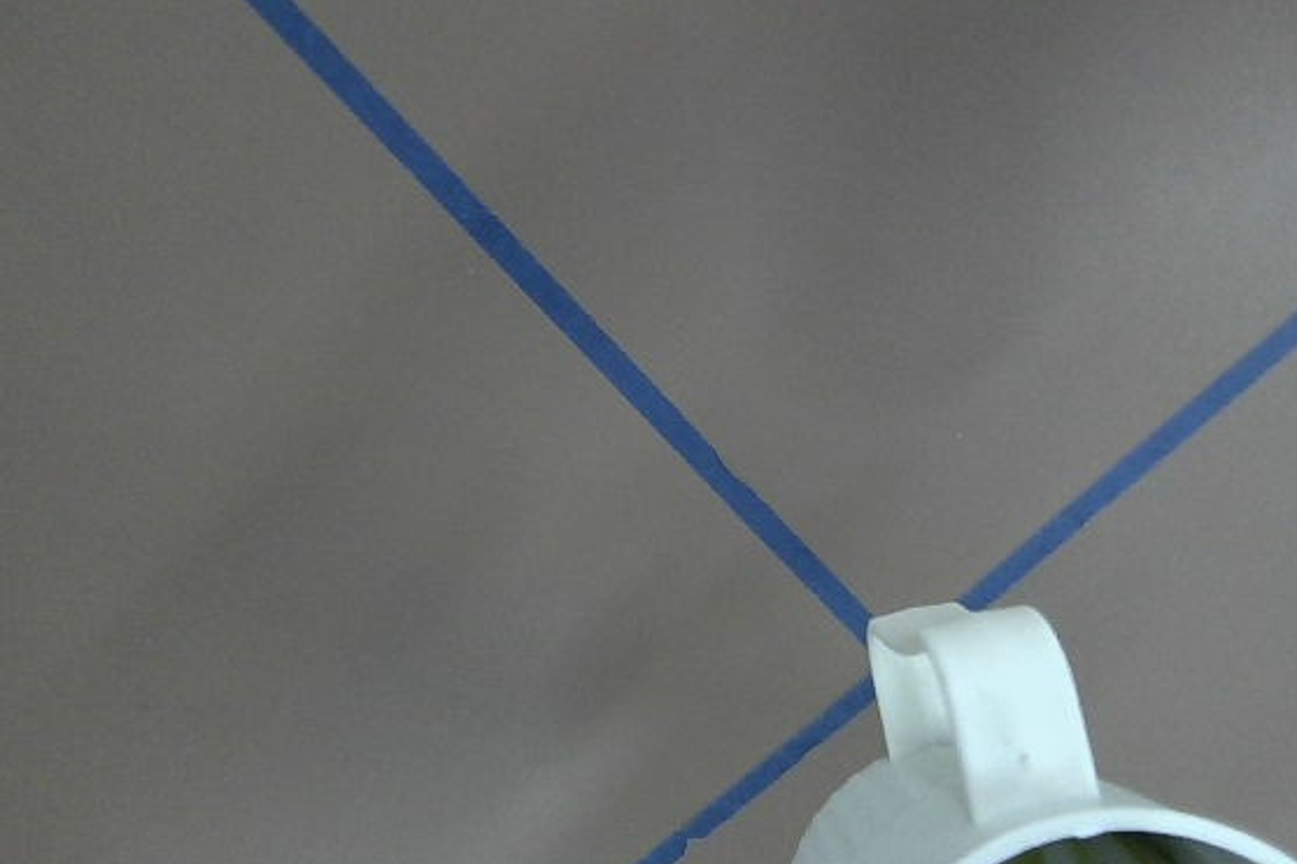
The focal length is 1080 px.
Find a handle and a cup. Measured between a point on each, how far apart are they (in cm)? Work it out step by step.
Handle: at (981, 685), depth ≈ 15.7 cm
Cup: at (986, 778), depth ≈ 15.5 cm
Gap in the image plane ≈ 1.3 cm
Depth gap = 15.7 - 15.5 = 0.2 cm
Distance = √(gap in the image plane² + depth gap²) = √(1.3² + 0.2²) = 1.3 cm
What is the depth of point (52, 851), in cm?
38.3
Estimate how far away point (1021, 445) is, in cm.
36.4
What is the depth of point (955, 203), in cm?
34.0
